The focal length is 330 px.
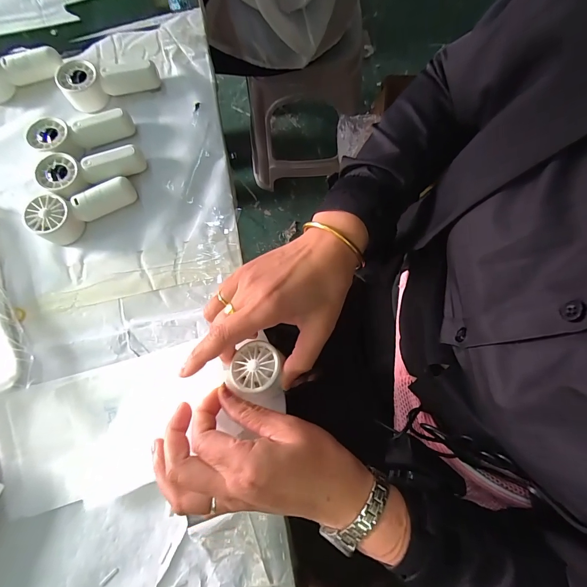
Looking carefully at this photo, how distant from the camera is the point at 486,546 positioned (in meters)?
0.245

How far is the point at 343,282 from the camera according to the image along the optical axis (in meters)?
0.278

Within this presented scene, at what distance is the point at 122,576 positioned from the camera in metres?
0.306

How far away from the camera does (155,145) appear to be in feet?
1.314

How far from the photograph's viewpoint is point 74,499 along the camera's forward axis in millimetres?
317

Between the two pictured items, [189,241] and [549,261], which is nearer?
[549,261]

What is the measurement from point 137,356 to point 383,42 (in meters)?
1.495

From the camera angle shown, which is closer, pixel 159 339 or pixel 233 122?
pixel 159 339

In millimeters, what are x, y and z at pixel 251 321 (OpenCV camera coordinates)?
(-32, 21, 254)

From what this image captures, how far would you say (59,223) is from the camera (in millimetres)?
350

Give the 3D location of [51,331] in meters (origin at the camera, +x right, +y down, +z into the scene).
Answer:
(-0.257, 0.040, 0.355)

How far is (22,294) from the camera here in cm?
36.5

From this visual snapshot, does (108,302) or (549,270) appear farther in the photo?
(108,302)

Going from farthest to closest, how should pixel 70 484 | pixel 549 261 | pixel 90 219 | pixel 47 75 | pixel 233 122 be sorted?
pixel 233 122 > pixel 47 75 > pixel 90 219 > pixel 70 484 > pixel 549 261

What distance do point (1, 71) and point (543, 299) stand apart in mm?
601

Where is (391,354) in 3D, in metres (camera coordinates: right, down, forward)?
(0.110, 0.069, 0.376)

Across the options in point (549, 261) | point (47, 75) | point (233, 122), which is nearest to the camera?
point (549, 261)

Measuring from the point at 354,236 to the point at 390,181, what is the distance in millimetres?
62

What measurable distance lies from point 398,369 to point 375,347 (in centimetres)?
3.4

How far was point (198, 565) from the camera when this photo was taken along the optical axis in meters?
0.305

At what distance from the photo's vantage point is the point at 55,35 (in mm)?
450

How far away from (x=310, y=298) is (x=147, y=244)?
0.717ft

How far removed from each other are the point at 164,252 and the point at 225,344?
170 mm
